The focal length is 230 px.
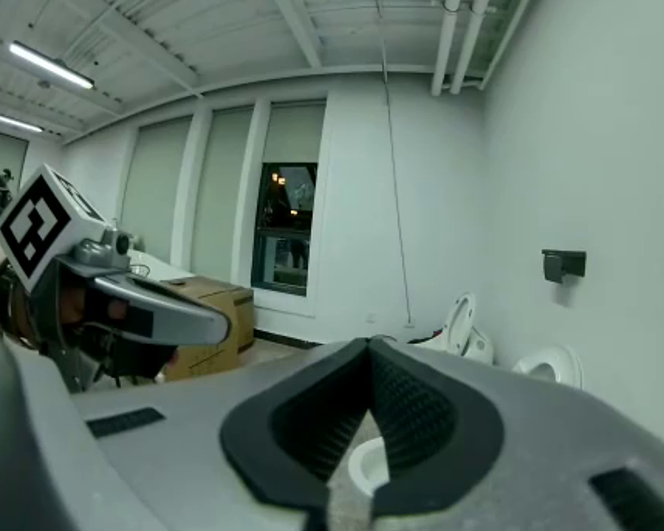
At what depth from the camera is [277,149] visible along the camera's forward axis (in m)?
2.436

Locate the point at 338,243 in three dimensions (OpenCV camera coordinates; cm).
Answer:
(5.4, -19.7, 212.3)

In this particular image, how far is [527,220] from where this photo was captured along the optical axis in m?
1.053

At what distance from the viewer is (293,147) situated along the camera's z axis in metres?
2.378

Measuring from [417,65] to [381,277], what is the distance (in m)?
2.009

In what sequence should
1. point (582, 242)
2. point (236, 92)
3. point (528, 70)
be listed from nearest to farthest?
point (582, 242), point (528, 70), point (236, 92)

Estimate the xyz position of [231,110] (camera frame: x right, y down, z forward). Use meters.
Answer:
(-1.399, -1.965, 2.567)

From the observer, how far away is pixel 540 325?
894mm

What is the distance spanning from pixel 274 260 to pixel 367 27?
8.313 feet

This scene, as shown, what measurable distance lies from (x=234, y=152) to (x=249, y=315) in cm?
191.5

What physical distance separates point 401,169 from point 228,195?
202.4cm

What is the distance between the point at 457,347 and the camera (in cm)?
113.5

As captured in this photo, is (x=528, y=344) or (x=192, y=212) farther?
(x=192, y=212)

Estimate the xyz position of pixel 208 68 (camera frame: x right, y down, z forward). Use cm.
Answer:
(-162.9, -229.9, 210.4)

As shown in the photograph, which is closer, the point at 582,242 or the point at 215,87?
the point at 582,242

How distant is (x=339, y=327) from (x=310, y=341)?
0.337 m

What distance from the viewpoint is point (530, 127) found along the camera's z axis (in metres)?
0.904

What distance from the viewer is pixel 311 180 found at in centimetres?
238.3

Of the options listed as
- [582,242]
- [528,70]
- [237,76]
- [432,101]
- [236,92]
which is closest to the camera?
[582,242]

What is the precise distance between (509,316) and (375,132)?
1901 millimetres

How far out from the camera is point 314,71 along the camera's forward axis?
1866 millimetres

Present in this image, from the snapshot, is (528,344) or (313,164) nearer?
(528,344)

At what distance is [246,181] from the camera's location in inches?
93.48
